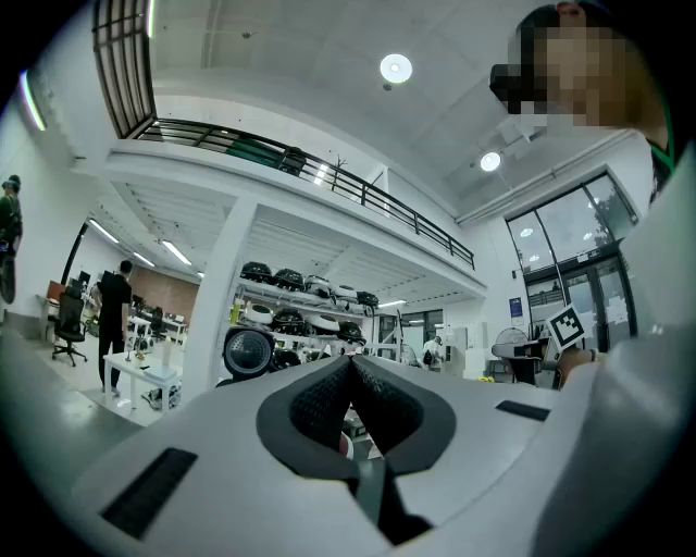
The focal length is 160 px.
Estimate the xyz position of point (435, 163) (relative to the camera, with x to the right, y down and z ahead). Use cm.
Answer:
(253.2, -330.3, 384.6)

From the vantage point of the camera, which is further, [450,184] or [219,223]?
[450,184]

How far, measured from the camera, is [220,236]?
1.26m

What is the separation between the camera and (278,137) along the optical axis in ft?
9.53

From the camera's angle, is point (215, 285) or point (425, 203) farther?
point (425, 203)

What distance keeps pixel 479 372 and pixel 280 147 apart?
6.20 meters

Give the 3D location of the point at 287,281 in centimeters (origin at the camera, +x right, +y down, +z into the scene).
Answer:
(-57.4, 2.6, 153.3)

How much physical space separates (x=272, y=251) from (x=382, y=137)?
3695 millimetres

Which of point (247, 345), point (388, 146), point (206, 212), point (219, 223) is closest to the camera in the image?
point (247, 345)

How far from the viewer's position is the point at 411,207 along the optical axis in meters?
3.54

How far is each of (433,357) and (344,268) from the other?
3.48 m

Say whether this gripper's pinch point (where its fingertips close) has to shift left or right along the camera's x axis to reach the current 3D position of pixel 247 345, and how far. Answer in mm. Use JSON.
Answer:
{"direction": "left", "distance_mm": 545}

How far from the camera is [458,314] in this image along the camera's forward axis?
4409 millimetres

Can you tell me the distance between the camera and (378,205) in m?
2.73

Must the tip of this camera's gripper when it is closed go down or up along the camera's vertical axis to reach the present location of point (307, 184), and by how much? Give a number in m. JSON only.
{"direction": "up", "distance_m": 1.150}

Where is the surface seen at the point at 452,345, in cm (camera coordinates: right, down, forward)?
(299.4, 190.2, 402.9)

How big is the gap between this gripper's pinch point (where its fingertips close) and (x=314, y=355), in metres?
1.86

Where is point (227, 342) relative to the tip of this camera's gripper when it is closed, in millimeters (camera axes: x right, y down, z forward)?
(-628, 278, 607)

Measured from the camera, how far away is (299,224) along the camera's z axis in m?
1.84

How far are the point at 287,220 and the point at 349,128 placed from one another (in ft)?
9.24

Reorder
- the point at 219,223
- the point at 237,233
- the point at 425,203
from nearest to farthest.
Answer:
the point at 237,233 → the point at 219,223 → the point at 425,203

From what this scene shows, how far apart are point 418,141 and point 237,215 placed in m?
4.58

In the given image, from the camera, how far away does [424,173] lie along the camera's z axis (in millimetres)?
3810

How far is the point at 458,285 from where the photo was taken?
323.4cm

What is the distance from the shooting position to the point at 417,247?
255.1cm

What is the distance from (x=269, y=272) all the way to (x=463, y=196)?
6.37 metres

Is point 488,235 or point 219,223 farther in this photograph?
point 488,235
